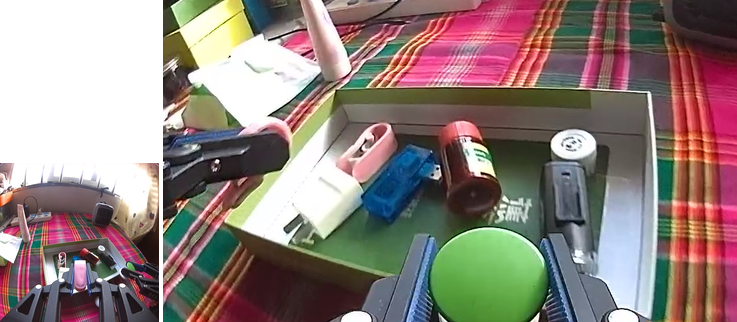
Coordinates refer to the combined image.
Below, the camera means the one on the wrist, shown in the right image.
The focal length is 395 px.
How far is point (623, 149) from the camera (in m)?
0.241
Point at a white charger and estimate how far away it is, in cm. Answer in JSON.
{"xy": [331, 197], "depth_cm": 22.7}
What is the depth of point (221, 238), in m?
0.246
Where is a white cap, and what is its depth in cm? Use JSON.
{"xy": [574, 146], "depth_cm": 22.5}
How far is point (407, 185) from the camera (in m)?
0.237
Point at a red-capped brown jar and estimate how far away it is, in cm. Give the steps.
Location: (468, 166)
Opposite edges: (441, 173), (493, 164)
Apparent span = sqrt((493 - 441)^2 + (173 - 164)^2) = 53 px
Physical span ≈ 3.0 cm
Depth = focal length * physical span / apparent span = 395 * 3.0 / 53 = 22.4 cm
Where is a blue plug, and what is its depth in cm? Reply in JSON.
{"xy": [398, 181], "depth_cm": 23.7}
